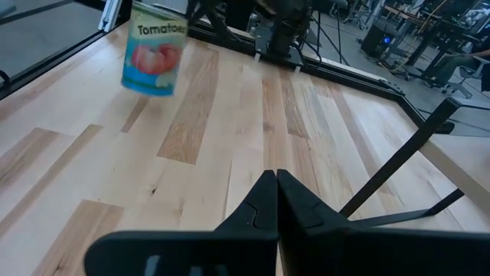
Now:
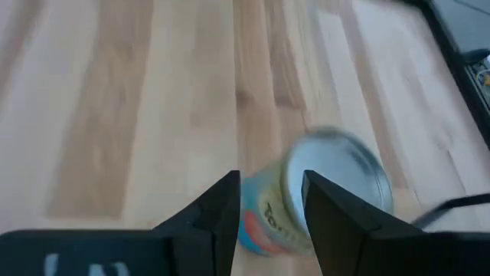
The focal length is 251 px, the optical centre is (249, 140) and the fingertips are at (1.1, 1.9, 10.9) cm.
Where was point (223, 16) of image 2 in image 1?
[256, 89]
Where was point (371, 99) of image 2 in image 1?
[358, 141]
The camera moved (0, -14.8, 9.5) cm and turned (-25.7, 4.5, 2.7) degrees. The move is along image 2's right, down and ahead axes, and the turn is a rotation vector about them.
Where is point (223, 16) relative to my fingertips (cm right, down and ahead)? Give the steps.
Same point in image 1: (256, 89)
Lens distortion: small
Corrected for the turn = (256, 89) rotated by (25.7, -4.5, -2.7) degrees = (229, -50)
Disparity in y = -50 - 16 = -66 px
Pixels from centre = -50 - 140 = -190 px
Depth = (focal length * move down - pixels from centre * move ahead) / disparity = (251 * (-14.8) - (-190) * 9.5) / (-66) = (-3714.8 - (-1805)) / (-66) = -1909.8 / (-66) = 28.9 cm
Right of the camera = (x - centre x) * depth / focal length = (223 - 249) * 28.9 / 251 = -3.0 cm
Down from the camera = (y - centre y) * depth / focal length = (16 - 140) * 28.9 / 251 = -14.3 cm
Offset = (right, down, depth) - fingertips = (-3.0, -14.3, 28.9) - (1.1, 1.9, 10.9) = (-4.1, -16.2, 18.0) cm
Would closing now pinch that exact spot? no
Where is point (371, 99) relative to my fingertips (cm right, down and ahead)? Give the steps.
Same point in image 1: (358, 141)
Lens distortion: small
Corrected for the turn = (358, 141) rotated by (25.7, -4.5, -2.7) degrees = (343, 17)
Disparity in y = 17 - 99 = -82 px
Pixels from centre = 17 - 140 = -123 px
Depth = (focal length * move down - pixels from centre * move ahead) / disparity = (251 * (-14.8) - (-123) * 9.5) / (-82) = (-3714.8 - (-1168.5)) / (-82) = -2546.3 / (-82) = 31.1 cm
Right of the camera ~ 15.3 cm
Down from the camera ~ -5.2 cm
Offset = (right, down, depth) - fingertips = (15.3, -5.2, 31.1) - (1.1, 1.9, 10.9) = (14.2, -7.1, 20.2) cm
Would closing now pinch that exact spot? no
